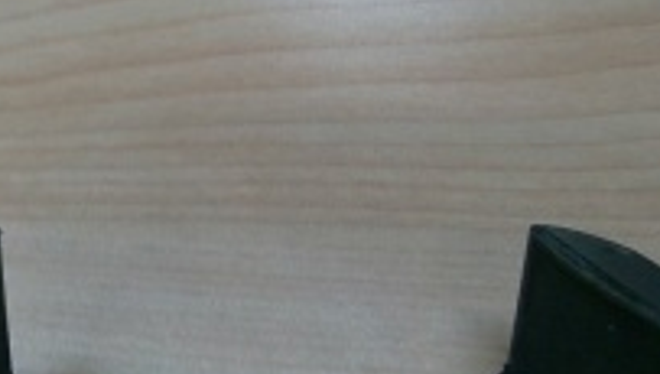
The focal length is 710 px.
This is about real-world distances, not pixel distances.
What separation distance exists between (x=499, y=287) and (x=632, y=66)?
0.180ft

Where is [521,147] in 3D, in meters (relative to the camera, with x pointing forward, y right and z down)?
(0.133, 0.033, -0.007)

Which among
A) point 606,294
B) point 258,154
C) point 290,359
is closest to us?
point 606,294

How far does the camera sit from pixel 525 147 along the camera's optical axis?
0.435 feet

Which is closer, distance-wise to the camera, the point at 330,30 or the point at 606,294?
the point at 606,294

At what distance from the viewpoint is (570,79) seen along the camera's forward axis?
0.465 ft

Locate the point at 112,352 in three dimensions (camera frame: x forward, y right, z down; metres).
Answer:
(0.108, -0.035, 0.026)

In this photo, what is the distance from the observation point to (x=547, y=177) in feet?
0.425

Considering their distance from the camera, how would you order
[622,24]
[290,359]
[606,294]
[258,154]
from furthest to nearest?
1. [622,24]
2. [258,154]
3. [290,359]
4. [606,294]

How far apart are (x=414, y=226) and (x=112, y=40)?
0.242 ft

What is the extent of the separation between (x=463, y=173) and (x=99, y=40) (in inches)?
3.09

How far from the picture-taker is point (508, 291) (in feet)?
0.384

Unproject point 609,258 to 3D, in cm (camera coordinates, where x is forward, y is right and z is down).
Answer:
(8.3, 3.0, 0.8)

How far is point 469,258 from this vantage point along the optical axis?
0.120m

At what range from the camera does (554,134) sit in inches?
5.30

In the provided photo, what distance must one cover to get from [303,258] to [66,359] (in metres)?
0.042

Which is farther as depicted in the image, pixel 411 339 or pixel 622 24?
pixel 622 24

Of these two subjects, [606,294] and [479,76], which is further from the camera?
[479,76]

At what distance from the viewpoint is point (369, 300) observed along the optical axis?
0.115 m

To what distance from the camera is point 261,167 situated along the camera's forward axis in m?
0.129

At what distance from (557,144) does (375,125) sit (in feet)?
0.103

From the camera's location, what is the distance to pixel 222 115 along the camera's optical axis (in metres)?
0.135

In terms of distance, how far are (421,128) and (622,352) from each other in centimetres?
6.7
